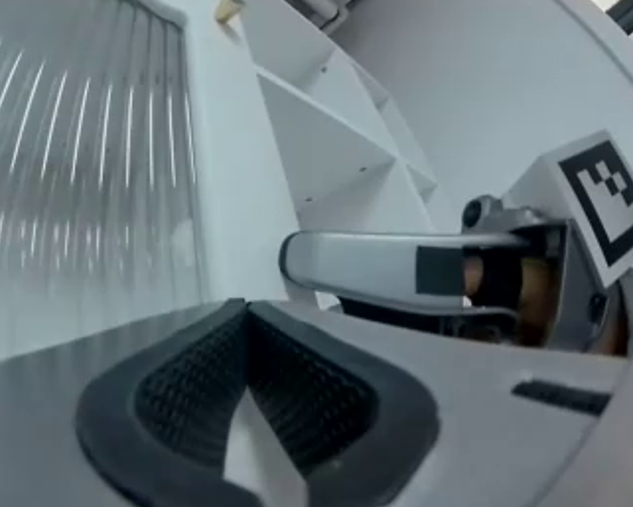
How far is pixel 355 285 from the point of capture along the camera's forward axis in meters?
0.132

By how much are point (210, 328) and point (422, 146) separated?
4.015 ft

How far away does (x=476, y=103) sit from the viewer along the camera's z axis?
100.4 centimetres

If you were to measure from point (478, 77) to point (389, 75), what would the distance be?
39.3 cm

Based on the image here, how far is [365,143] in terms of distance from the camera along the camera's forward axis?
0.461 metres

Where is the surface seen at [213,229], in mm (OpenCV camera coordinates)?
(-47, -10, 132)

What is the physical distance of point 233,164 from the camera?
14.3 cm

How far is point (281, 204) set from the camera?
0.158 meters

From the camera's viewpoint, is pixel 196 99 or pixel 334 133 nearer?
pixel 196 99

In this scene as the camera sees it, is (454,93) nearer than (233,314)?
No

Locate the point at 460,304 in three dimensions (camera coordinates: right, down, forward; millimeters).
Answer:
(58, 22, 124)

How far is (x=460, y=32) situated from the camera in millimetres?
997

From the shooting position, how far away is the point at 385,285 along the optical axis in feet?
0.422

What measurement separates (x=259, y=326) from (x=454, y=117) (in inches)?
48.29

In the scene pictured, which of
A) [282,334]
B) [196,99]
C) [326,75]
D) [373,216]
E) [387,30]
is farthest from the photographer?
[387,30]

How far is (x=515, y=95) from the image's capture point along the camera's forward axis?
920 millimetres

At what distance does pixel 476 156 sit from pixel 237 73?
1.094 meters

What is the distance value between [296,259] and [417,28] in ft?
4.787

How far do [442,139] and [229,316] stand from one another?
120.9 centimetres

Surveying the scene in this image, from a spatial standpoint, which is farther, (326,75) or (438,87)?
(438,87)

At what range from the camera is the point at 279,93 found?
29.5 cm

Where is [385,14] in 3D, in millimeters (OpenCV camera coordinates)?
(408, -1135, 1177)

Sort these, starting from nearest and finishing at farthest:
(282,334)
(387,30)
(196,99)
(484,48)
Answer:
1. (282,334)
2. (196,99)
3. (484,48)
4. (387,30)
